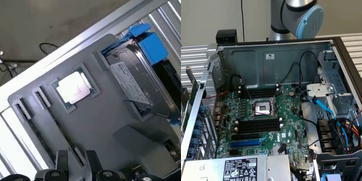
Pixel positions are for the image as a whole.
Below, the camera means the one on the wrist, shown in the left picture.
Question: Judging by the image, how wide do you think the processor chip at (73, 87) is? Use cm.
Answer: 5.0 centimetres

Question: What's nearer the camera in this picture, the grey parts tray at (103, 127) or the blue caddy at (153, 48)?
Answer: the blue caddy

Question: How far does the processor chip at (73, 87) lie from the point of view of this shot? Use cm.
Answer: 34.8 centimetres

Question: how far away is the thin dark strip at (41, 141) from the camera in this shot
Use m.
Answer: 0.343 metres

